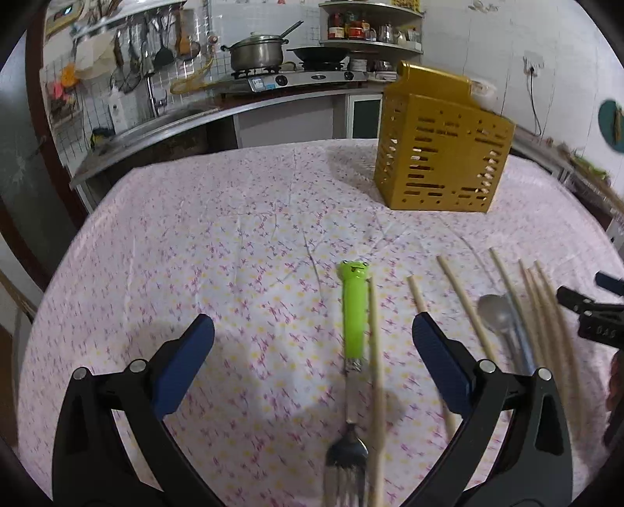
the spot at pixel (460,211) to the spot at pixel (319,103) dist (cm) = 100.2
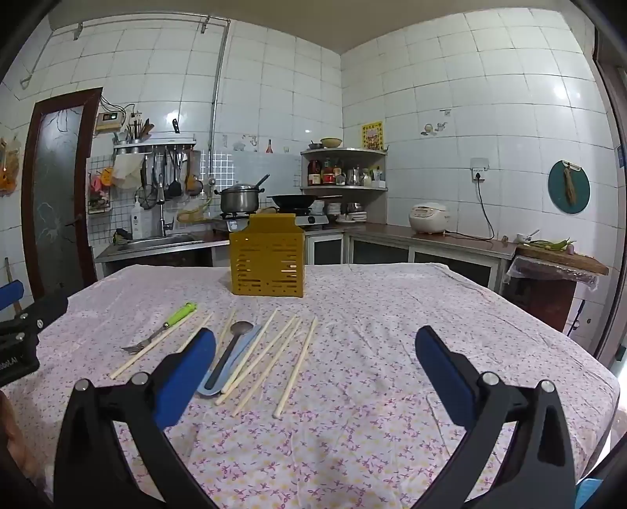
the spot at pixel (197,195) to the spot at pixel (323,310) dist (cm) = 149.4
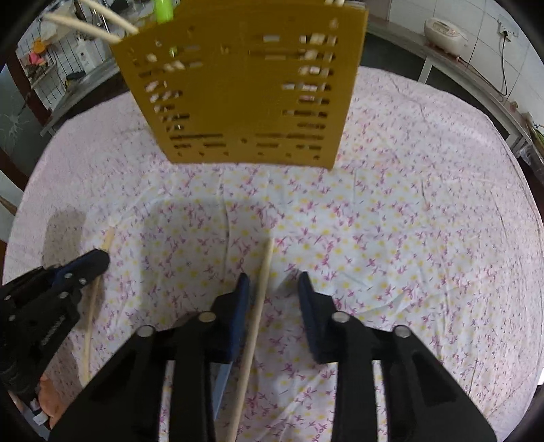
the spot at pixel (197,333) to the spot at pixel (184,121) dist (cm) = 14.1
